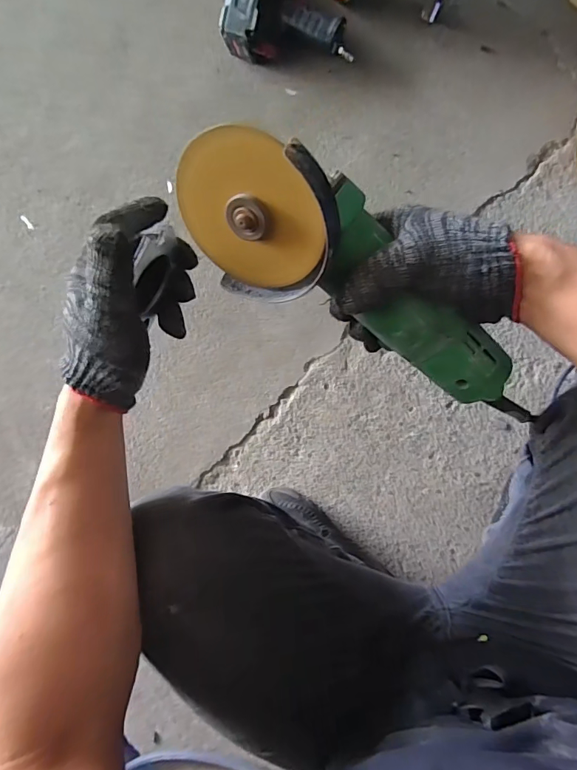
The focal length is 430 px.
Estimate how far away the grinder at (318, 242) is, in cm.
32.2
